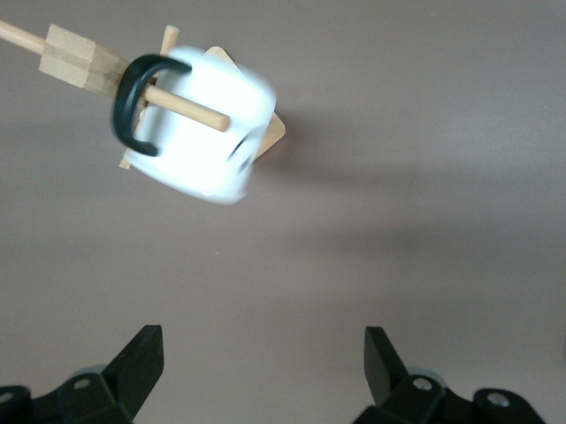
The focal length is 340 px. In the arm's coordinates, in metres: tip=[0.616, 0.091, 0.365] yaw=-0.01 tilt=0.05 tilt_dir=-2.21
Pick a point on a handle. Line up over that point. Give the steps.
Handle: at (140, 71)
Going straight down, the gripper lands at: (286, 225)
Offset right in the image ≈ -0.073 m
Offset up in the image ≈ 0.143 m
Image right, in the arm's axes = (cos(yaw), sin(yaw)) = (cos(-0.01), sin(-0.01)) = (1.000, -0.010)
Image up, in the arm's axes = (-sin(yaw), cos(yaw)) = (0.010, 1.000)
Move = offset right · image right + offset up · image up = -0.073 · (1.000, -0.010) + 0.143 · (0.010, 1.000) = (-0.072, 0.144) m
Goal = tip + move = (0.616, 0.091) + (-0.072, 0.144) = (0.544, 0.235) m
Length of the move = √((-0.072)² + 0.144²) = 0.161 m
Lined up to begin with (within 0.02 m)? 0.161 ≥ 0.02, so no
